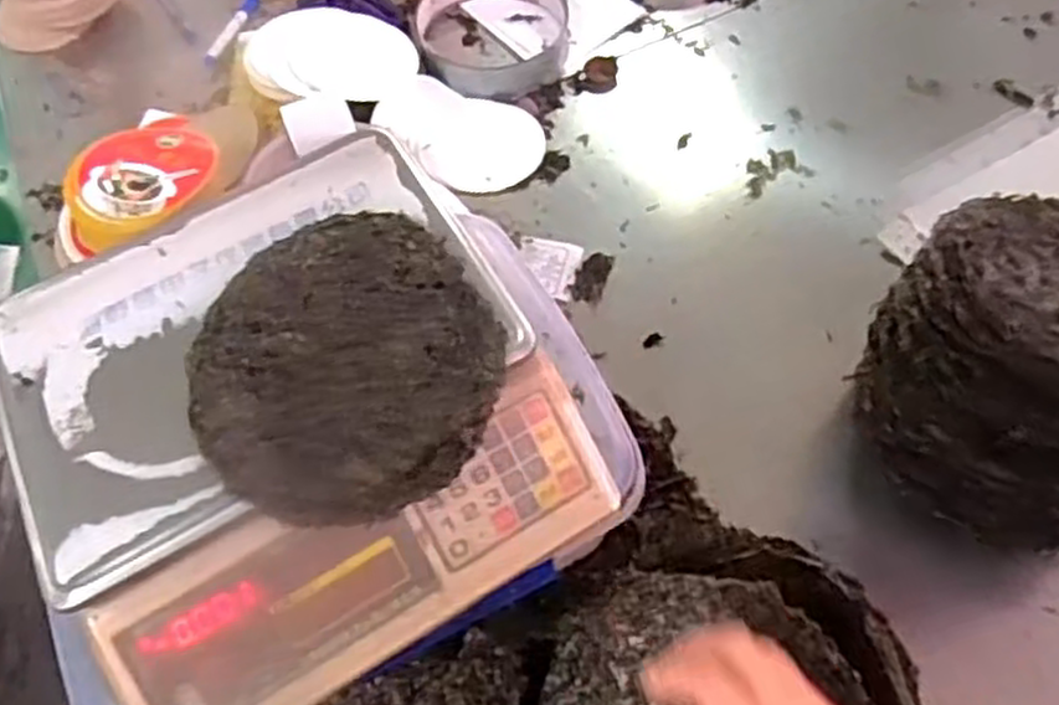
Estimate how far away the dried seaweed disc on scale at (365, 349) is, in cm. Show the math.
Opposite edges: (186, 367), (508, 367)
Physical span ≈ 19.6 cm
Span in pixels = 508 - 186 = 322 px
Focal length ≈ 920 px
Distance from the camera = focal length × physical span / span in pixels = 920 × 19.6 / 322 = 56.0 cm
